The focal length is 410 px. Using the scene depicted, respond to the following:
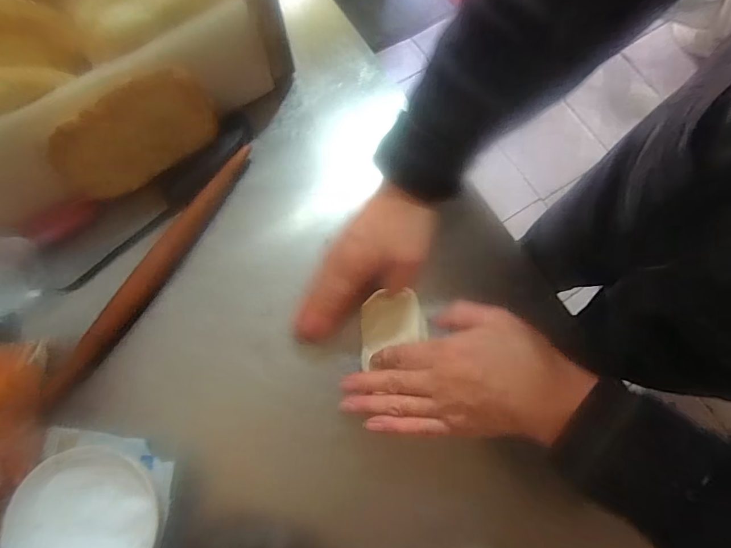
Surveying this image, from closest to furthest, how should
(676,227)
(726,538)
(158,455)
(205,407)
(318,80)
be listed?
(726,538), (676,227), (158,455), (205,407), (318,80)

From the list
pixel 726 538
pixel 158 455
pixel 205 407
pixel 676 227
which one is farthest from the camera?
pixel 205 407

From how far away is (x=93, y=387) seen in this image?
39.2 centimetres

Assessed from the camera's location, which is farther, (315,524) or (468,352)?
(315,524)

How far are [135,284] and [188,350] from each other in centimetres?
8.7

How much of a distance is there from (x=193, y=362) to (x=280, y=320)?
102 mm

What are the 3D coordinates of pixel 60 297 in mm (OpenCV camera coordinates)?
(-313, 24, 410)

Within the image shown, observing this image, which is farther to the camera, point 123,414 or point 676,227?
point 123,414

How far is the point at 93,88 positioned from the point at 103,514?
0.358 meters

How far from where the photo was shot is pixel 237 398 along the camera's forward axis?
17.06 inches

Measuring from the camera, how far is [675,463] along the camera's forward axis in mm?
280

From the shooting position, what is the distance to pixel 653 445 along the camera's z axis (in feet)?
0.954

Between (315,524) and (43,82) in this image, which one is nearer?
(43,82)

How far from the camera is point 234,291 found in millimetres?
454

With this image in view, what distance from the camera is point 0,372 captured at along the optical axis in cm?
32.1

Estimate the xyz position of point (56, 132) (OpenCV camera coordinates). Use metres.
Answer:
(-0.261, -0.120, 0.340)

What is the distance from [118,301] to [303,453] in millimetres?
245

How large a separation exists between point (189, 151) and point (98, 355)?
0.736ft

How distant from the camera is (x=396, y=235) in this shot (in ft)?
1.070

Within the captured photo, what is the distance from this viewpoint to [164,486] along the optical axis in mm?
368

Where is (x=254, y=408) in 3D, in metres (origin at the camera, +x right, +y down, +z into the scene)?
(-0.120, 0.145, 0.435)

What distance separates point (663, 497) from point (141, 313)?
46.8 cm

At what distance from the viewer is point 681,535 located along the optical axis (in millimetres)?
256
